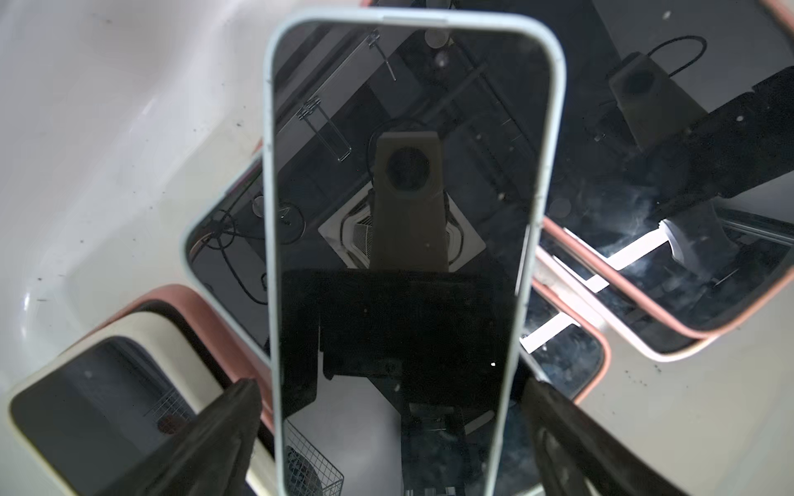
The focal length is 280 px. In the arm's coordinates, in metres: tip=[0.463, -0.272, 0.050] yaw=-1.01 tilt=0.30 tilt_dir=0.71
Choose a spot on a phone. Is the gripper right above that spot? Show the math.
Phone: at (395, 357)
Spot straight below the gripper: (392, 396)
Offset right in the picture ≈ 0.001 m
Offset up in the picture ≈ 0.017 m
Picture right, in the arm's axes = (cos(yaw), sin(yaw)) = (cos(-1.01), sin(-1.01)) = (0.532, -0.847)
Picture up, in the arm's axes = (-sin(yaw), cos(yaw)) = (0.847, 0.532)
Move = offset right × picture right + offset up × picture up = 0.001 × (0.532, -0.847) + 0.017 × (0.847, 0.532) = (0.015, 0.008) m
New position = tip + move = (0.463, -0.272) + (0.015, 0.008) = (0.478, -0.264) m
Distance to move = √(0.015² + 0.008²) = 0.017 m
Lined up (within 0.02 m)? 0.017 < 0.02, so yes
